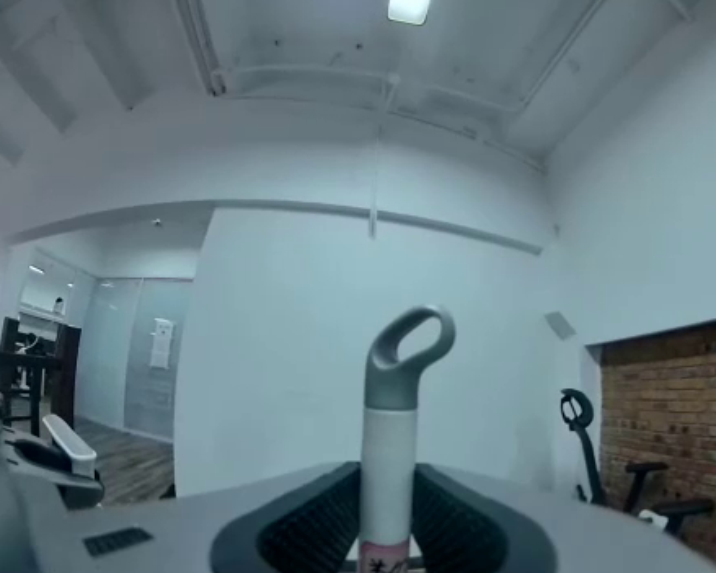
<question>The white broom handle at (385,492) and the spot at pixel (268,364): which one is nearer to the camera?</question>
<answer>The white broom handle at (385,492).</answer>
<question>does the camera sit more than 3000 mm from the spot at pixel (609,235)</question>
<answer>No.</answer>
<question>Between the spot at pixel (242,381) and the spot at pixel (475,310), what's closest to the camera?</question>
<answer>The spot at pixel (242,381).</answer>
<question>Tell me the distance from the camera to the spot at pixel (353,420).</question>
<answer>1130 mm.</answer>
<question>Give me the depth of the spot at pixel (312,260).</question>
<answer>1435 mm.</answer>
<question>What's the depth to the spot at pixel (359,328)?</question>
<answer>1304 mm.</answer>
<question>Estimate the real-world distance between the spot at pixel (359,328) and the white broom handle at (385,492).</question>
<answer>1232 mm.</answer>
